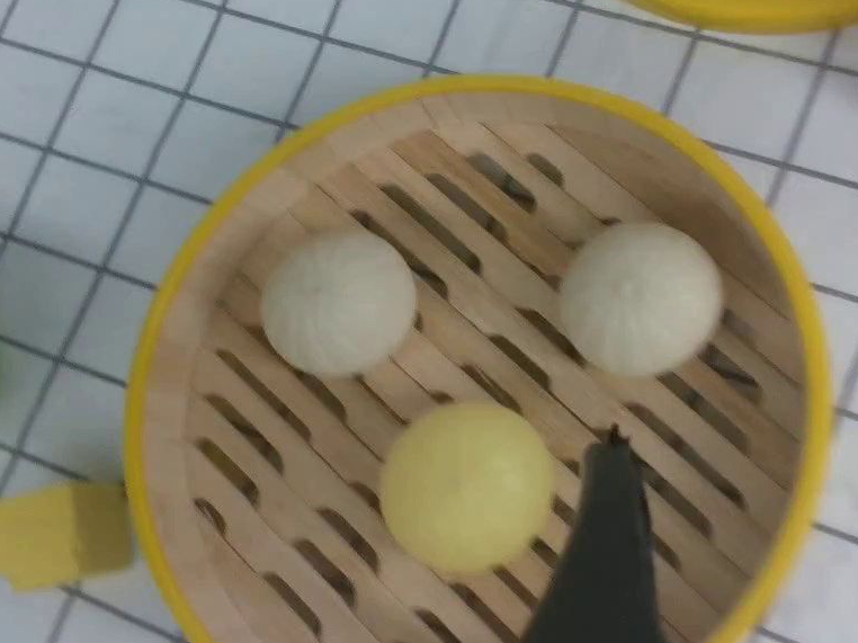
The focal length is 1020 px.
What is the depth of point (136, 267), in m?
0.410
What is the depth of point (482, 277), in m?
0.354
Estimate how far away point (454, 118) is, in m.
0.357
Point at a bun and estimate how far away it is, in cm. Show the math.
Pixel: (340, 302)
Edge pixels: (285, 358), (394, 249)
Span in the image = √((394 - 285)² + (358 - 249)²) = 154 px
Real span ≈ 5.1 cm
Depth = focal length × real span / span in the image = 1020 × 5.1 / 154 = 33.8 cm
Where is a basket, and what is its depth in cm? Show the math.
Pixel: (804, 389)
Edge pixels: (131, 367), (829, 367)
Span in the image = 829 - 131 = 698 px
Real span ≈ 21.6 cm
Depth = focal length × real span / span in the image = 1020 × 21.6 / 698 = 31.6 cm
